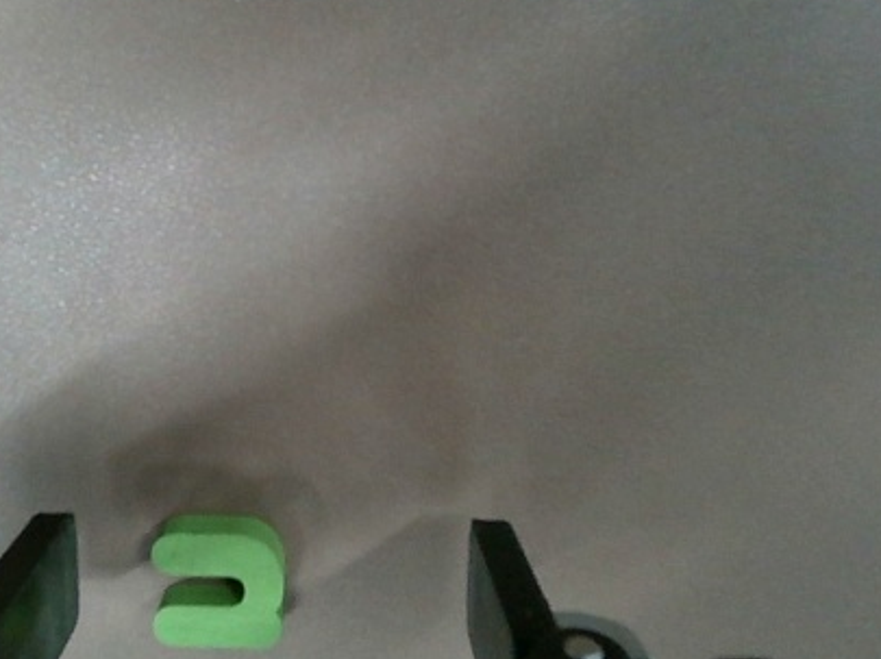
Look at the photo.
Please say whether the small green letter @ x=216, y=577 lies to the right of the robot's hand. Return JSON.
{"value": false}
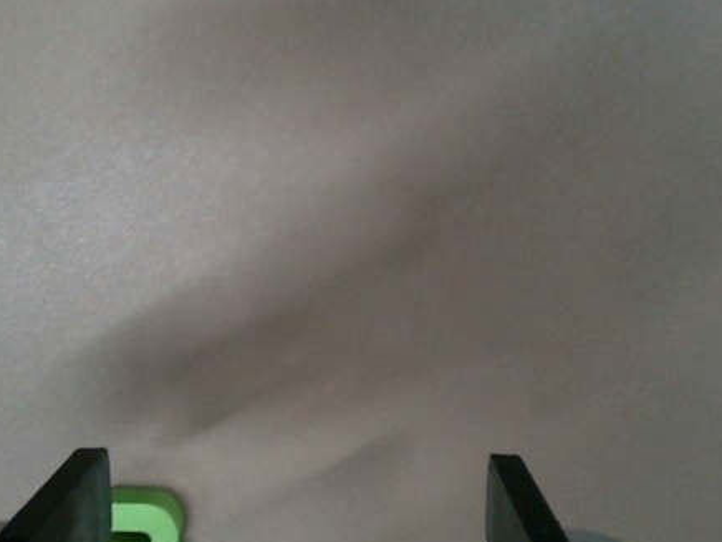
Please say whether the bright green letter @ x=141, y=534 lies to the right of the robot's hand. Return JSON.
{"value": false}
